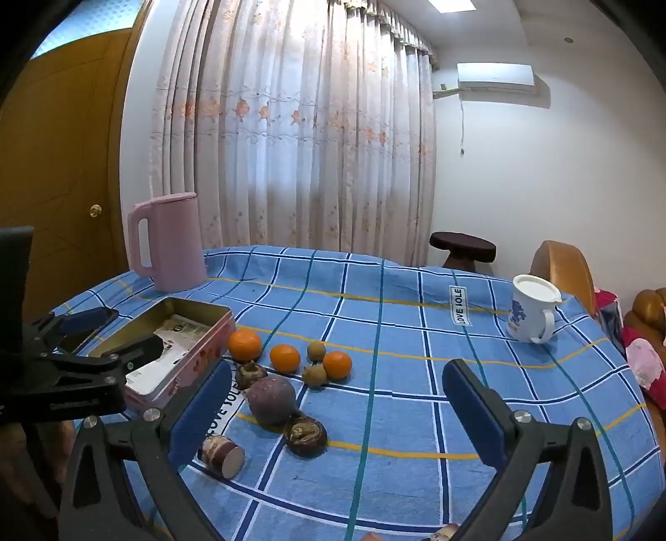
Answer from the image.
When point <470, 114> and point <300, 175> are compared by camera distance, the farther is point <470, 114>.
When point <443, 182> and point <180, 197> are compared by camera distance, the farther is point <443, 182>.
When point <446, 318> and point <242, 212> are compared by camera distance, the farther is point <242, 212>.
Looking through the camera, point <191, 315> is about 38.5 centimeters away.
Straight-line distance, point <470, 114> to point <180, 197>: 268.4 centimeters.
